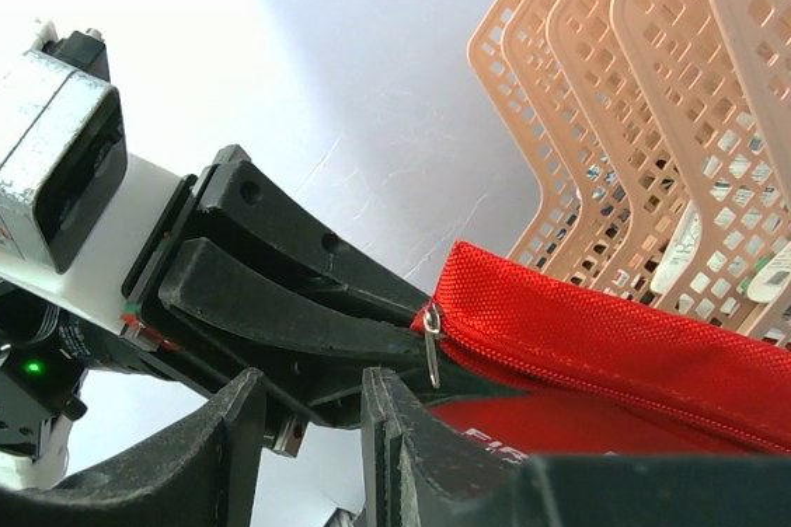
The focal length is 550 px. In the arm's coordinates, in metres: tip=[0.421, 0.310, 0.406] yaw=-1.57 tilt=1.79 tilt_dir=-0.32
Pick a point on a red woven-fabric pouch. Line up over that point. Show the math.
Red woven-fabric pouch: pixel (624, 377)
Where the gripper would land: (313, 375)
Gap right in the picture ≈ 0.049 m
Gap up in the picture ≈ -0.001 m
Picture right, in the arm's axes = (cos(yaw), sin(yaw)) = (cos(-1.57), sin(-1.57)) = (0.001, -1.000)
Picture up, in the arm's axes = (-sin(yaw), cos(yaw)) = (1.000, 0.001)
Move = gap right × picture right + gap up × picture up = 0.049 × (0.001, -1.000) + (-0.001) × (1.000, 0.001) = (-0.001, -0.049) m
Target = tip + move = (0.421, 0.310) + (-0.001, -0.049) = (0.420, 0.261) m
Length of the move = √((-0.001)² + (-0.049)²) = 0.049 m
Lined up before moving (within 0.02 m)? 0.049 ≥ 0.02, so no
